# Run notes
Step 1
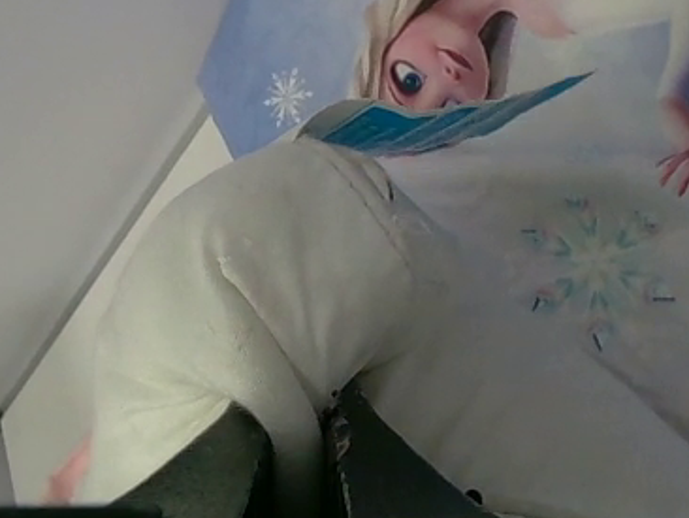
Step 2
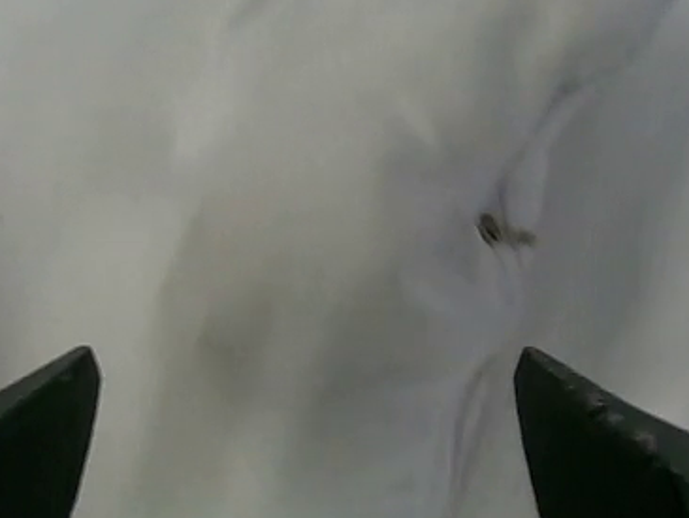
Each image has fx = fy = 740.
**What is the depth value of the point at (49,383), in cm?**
12.1 cm

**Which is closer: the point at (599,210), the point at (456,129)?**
The point at (456,129)

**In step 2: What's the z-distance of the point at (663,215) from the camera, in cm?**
29.0 cm

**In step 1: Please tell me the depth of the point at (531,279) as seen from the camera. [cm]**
31.8 cm

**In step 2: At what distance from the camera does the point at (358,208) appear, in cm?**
16.5 cm

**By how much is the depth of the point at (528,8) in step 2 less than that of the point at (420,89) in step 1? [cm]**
20.5 cm

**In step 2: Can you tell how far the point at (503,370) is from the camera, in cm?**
31.3 cm

